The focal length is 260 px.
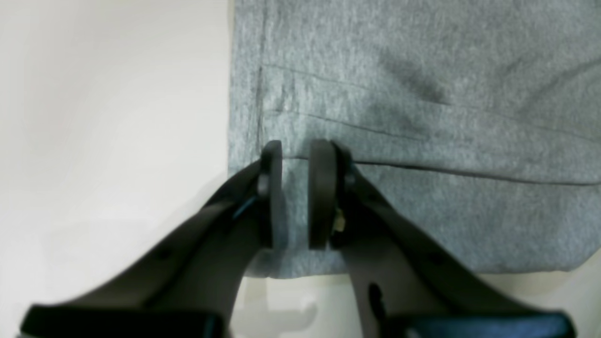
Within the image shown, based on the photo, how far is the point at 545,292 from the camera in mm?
198

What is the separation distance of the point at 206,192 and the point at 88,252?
6.8 centimetres

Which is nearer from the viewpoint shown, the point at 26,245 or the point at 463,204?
the point at 26,245

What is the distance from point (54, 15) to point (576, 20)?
41.4 centimetres

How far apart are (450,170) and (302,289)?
0.426 feet

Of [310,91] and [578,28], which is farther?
[578,28]

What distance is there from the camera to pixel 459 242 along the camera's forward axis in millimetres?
180

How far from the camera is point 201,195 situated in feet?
0.488

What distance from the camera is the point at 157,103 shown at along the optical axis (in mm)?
147

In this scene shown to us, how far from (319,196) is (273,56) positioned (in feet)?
0.355

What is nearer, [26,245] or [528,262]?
[26,245]

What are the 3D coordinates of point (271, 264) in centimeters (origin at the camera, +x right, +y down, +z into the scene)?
(-2.0, 5.4, 14.9)

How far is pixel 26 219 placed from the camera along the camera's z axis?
131 mm

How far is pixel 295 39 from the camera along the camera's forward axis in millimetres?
166

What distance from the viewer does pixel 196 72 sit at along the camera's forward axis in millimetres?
153

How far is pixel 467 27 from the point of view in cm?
20.0

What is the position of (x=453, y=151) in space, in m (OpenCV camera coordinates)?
(0.103, -0.014, 0.178)

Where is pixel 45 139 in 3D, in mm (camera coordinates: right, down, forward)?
(-140, -17, 135)

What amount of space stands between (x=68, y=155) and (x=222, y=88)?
0.090 meters

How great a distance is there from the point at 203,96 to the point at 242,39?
0.142 feet

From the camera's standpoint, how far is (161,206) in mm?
144
